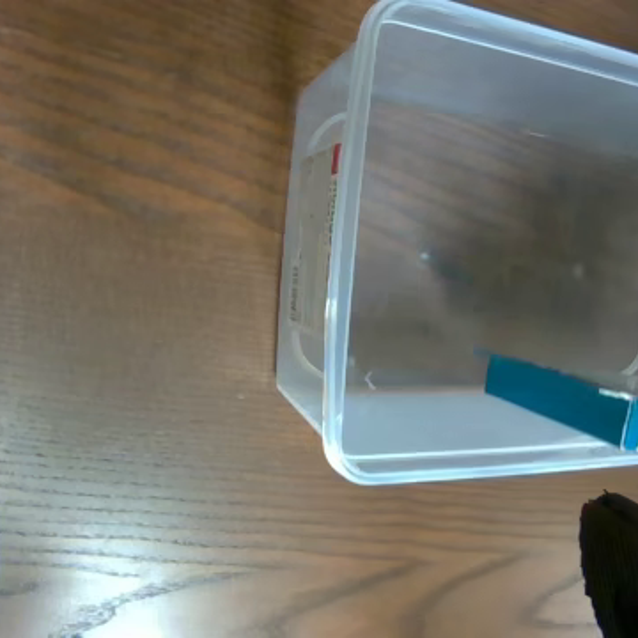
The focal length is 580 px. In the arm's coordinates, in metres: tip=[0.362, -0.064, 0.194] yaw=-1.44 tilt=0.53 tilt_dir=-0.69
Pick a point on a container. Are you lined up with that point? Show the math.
Container: pixel (573, 206)
Where the gripper would land: (142, 347)
Error right in the image ≈ 0.272 m
Error up in the image ≈ 0.080 m
Image right, in the arm's axes = (cos(yaw), sin(yaw)) = (cos(-1.44), sin(-1.44)) = (0.130, -0.991)
Image up, in the arm's axes = (-sin(yaw), cos(yaw)) = (0.991, 0.130)
Move = error right × image right + error up × image up = 0.272 × (0.130, -0.991) + 0.080 × (0.991, 0.130) = (0.115, -0.259) m
Target = tip + move = (0.362, -0.064) + (0.115, -0.259) = (0.477, -0.323) m
Length of the move = √(0.115² + (-0.259)²) = 0.283 m
Lined up (within 0.02 m)? 0.283 ≥ 0.02, so no
